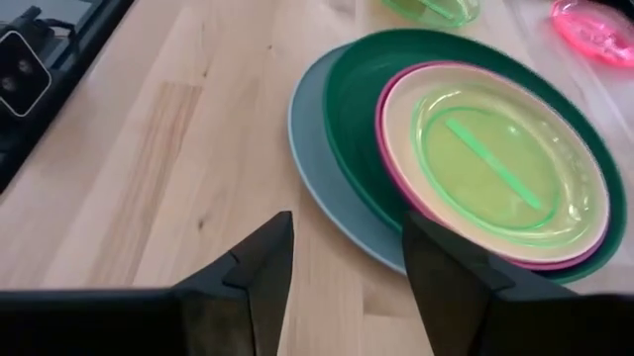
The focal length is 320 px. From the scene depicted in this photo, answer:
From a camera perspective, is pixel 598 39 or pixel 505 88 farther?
pixel 598 39

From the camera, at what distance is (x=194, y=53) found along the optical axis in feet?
0.992

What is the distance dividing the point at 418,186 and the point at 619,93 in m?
0.388

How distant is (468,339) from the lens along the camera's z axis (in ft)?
0.225

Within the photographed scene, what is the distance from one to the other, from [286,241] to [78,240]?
0.176m

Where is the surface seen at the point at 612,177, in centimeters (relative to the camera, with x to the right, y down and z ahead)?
(23.9, -0.1, 25.7)

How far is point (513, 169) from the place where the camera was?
0.859ft

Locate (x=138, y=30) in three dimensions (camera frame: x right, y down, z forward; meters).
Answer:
(-0.172, -0.144, 0.308)

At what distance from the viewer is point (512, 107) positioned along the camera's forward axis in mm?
290

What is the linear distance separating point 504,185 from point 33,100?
35.4 cm

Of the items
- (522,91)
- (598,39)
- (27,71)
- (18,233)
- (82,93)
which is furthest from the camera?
(598,39)

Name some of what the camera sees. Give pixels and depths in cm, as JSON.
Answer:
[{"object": "peach plate", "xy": [402, 125], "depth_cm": 24.9}, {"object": "lime green plate", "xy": [496, 162], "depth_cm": 26.3}, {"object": "magenta plate", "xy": [380, 133], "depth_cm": 23.5}, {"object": "dark green plate", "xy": [353, 89], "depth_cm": 27.9}, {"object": "light blue plate", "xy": [312, 169], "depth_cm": 23.3}]

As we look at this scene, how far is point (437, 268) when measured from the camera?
3.18 inches

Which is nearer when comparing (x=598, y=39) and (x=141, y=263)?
(x=141, y=263)

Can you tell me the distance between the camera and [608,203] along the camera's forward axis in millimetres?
237

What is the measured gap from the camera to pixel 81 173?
0.719ft

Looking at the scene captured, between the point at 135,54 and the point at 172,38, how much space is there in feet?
0.132

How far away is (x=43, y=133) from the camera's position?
0.232m
